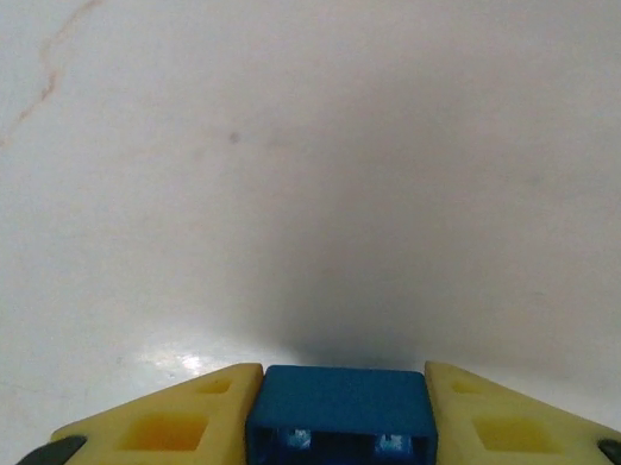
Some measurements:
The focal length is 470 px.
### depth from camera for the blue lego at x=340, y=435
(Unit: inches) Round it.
3 inches

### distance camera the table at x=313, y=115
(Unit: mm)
99 millimeters

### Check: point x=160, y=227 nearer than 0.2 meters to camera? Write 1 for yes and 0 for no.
1

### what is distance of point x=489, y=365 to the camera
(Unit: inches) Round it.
4 inches

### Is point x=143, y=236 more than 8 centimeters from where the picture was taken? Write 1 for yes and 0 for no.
1

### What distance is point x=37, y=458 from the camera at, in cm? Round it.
6 centimeters

